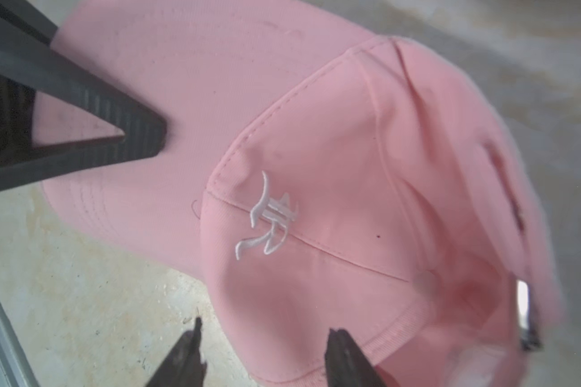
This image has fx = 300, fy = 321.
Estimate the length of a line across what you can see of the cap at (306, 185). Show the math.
Real size ≈ 14.8 cm
Edges: (210, 297), (426, 48)
Apparent size = √((426 − 210)² + (297 − 48)²) = 330 px
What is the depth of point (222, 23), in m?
0.12
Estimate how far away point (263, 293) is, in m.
0.16
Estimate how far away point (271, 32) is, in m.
0.13
